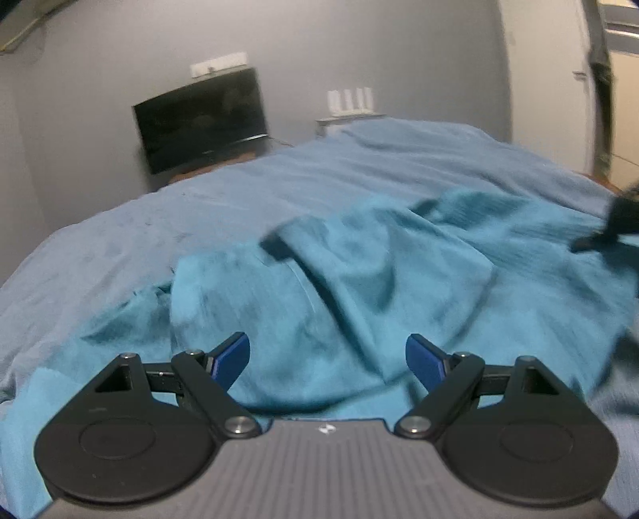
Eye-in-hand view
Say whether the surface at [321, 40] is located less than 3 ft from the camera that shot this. No.
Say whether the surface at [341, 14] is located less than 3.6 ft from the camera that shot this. No.
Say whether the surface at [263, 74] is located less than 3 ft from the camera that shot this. No.
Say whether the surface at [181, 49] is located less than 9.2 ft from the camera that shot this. Yes.
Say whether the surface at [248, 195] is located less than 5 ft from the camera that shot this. Yes.
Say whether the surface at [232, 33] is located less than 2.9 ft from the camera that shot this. No.
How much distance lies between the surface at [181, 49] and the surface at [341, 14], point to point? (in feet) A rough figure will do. 4
